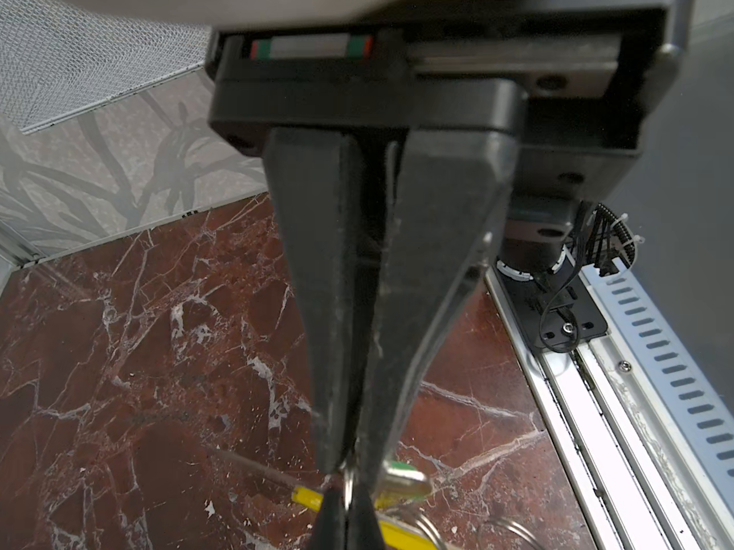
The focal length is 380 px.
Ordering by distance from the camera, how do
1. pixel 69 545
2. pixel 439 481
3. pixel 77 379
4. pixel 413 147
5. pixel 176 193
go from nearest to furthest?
pixel 413 147 → pixel 439 481 → pixel 69 545 → pixel 77 379 → pixel 176 193

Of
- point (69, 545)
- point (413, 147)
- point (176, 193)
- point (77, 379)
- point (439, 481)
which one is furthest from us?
point (176, 193)

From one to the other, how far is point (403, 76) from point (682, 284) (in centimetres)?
41.5

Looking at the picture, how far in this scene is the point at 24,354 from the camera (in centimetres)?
50.5

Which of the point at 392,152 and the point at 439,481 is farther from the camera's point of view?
the point at 439,481

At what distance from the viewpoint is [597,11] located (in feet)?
0.24

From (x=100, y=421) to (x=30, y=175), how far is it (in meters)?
0.41

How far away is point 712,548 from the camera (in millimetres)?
267

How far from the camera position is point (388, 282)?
0.08 m

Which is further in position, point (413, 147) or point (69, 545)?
point (69, 545)

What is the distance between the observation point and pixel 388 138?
85 millimetres

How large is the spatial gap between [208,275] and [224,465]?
0.24 metres

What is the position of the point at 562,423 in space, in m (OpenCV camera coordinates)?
(0.165, 0.119, 0.331)

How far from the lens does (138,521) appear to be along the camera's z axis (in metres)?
0.35

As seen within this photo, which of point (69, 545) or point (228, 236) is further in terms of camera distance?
point (228, 236)

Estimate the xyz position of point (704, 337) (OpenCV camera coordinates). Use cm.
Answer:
(29.2, 5.2, 34.5)

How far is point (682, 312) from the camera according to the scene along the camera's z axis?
1.184ft

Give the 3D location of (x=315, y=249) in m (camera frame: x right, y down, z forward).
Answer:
(-0.012, -0.005, 0.089)

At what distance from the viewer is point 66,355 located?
1.598 ft

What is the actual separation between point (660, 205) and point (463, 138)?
1.522ft

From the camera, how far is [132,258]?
22.35 inches

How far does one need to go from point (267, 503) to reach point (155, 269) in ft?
1.19

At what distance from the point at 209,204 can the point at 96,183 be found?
0.19m
